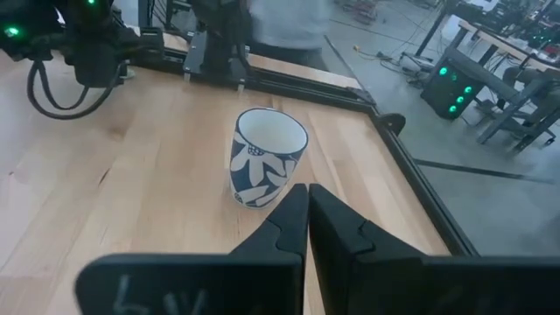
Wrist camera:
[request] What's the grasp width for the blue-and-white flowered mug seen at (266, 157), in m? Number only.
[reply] 0.077
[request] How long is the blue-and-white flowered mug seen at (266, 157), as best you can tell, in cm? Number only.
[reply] 12.6
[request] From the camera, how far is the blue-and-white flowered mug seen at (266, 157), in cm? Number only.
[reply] 30.2
